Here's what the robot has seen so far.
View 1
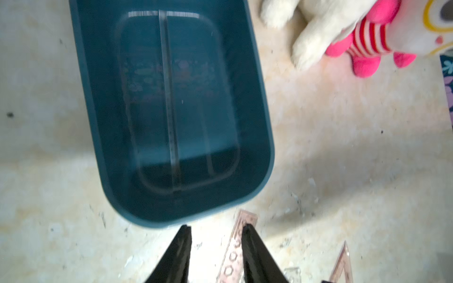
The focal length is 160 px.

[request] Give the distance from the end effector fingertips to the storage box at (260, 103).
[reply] 5.0 inches
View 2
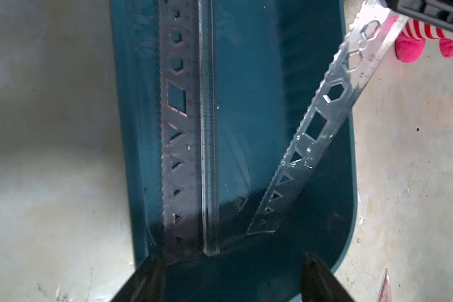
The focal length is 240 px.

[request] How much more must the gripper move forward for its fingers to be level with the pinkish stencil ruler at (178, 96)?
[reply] 4.2 inches
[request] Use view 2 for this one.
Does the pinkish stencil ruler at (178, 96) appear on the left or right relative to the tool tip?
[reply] left
